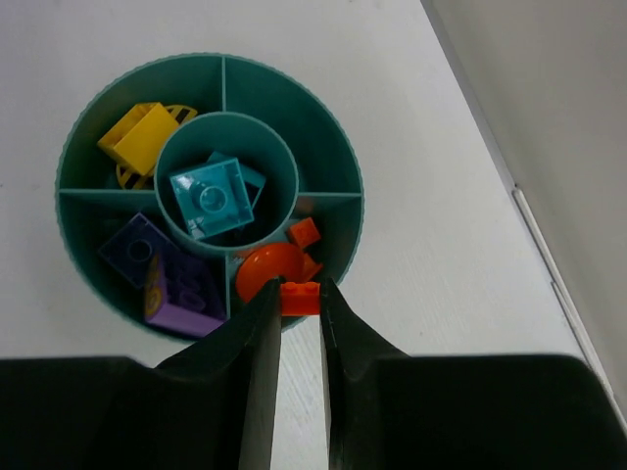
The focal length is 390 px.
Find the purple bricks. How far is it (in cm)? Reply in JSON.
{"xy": [162, 269], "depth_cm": 18.8}
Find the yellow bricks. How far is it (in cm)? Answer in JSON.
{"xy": [138, 138], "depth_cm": 18.4}
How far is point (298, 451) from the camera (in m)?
0.277
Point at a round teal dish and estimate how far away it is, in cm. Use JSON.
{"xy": [78, 147], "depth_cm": 18.2}
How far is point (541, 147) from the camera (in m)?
0.352
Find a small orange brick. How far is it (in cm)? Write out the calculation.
Pixel: (300, 298)
Edges: (300, 283), (300, 316)
Apparent span = 316 − 283 = 33 px
Physical span ≈ 1.2 cm
Distance = focal length × physical span / apparent span = 390 × 1.2 / 33 = 14.2 cm
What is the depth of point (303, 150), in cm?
26.1
